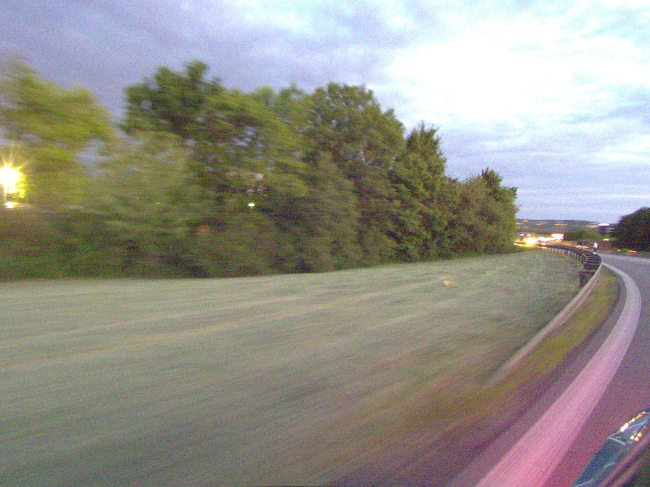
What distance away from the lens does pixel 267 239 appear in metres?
20.2

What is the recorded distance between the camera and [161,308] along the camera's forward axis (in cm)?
790

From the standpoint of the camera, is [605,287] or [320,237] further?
[320,237]

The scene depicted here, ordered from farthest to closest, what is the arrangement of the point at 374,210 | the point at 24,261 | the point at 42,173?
the point at 374,210, the point at 42,173, the point at 24,261

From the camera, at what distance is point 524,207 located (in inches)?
1684

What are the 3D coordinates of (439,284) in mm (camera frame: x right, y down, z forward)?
(3588, 1234, 13023)

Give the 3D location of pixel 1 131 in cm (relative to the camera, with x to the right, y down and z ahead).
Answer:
(-1595, -534, 1880)

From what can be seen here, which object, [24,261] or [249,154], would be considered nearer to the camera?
[24,261]

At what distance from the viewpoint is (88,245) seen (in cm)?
1602

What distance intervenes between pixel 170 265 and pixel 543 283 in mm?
14490

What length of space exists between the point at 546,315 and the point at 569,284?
632 centimetres

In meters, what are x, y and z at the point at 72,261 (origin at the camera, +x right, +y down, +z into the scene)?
(-10.30, 0.71, 15.76)

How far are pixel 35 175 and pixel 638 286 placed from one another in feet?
81.5

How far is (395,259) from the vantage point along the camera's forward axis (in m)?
30.7

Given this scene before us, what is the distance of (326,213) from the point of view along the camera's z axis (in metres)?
21.4

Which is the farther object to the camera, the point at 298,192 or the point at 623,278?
the point at 298,192

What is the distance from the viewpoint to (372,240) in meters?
25.5

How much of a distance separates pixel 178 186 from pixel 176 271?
473cm

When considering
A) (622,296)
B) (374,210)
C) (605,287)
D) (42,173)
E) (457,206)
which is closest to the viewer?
(622,296)

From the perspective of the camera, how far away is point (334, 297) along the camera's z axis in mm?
9707

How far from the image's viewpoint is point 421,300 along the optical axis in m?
9.36

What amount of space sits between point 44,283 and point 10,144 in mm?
8056

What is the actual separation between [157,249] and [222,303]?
1026cm
